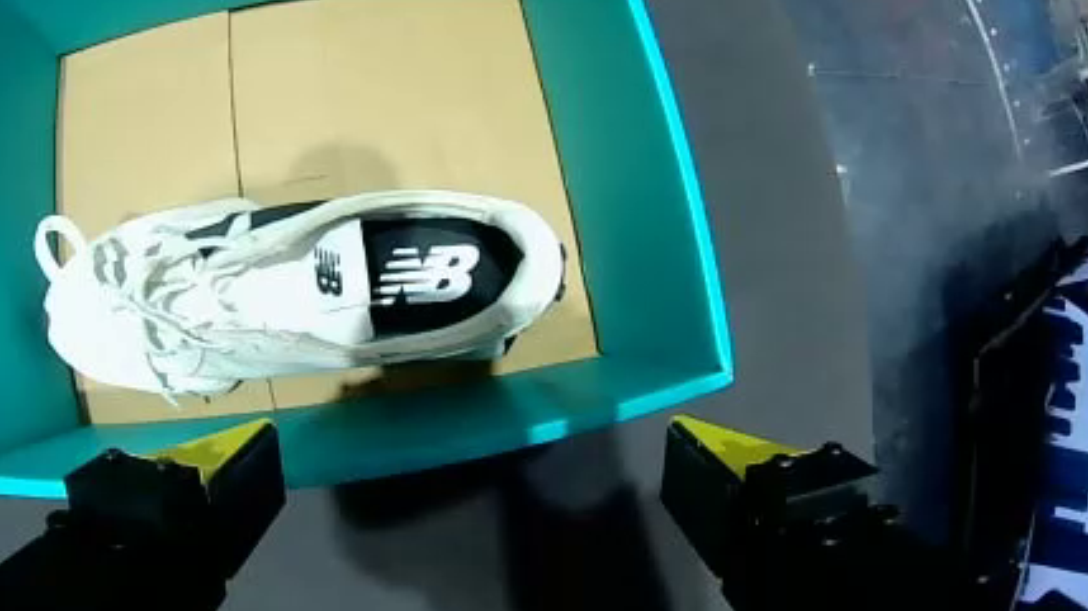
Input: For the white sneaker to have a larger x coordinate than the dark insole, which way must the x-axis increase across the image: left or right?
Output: Left
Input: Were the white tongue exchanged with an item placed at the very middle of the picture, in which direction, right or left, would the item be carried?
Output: Left
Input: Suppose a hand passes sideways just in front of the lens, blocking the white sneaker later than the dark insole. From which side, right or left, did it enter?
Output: Right
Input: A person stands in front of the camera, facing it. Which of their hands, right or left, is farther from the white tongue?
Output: Left
